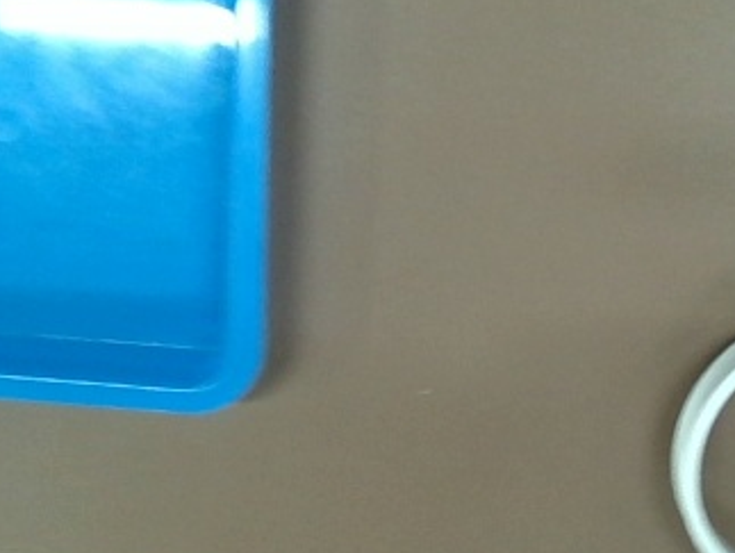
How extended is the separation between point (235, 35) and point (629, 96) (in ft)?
0.621

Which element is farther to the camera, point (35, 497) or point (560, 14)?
point (35, 497)

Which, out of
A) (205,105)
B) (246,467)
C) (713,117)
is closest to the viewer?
(713,117)

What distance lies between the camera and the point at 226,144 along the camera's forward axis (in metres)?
0.443

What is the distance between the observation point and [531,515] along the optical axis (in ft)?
1.523

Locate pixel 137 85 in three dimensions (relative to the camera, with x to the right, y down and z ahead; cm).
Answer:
(-10.9, -9.2, 44.2)

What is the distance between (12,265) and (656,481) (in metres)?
0.351

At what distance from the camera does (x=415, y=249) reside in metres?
0.442

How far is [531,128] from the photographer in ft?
1.381

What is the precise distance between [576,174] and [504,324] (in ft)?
0.275

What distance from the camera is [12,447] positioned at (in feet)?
1.626

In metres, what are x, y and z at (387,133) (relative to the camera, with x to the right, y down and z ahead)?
(0.011, -0.069, 0.431)

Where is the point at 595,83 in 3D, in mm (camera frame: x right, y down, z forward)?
(109, -92, 412)

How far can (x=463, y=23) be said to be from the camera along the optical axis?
41.5 centimetres

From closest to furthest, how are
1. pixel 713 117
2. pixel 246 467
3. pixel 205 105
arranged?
pixel 713 117 → pixel 205 105 → pixel 246 467

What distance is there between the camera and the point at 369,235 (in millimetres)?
443

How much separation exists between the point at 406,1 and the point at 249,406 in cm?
22.0

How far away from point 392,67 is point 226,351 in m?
0.160

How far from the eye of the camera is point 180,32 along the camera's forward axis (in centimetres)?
43.4

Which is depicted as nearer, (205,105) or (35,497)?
(205,105)

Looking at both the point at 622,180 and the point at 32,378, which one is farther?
the point at 32,378

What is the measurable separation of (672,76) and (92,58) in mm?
278

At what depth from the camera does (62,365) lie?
463 mm
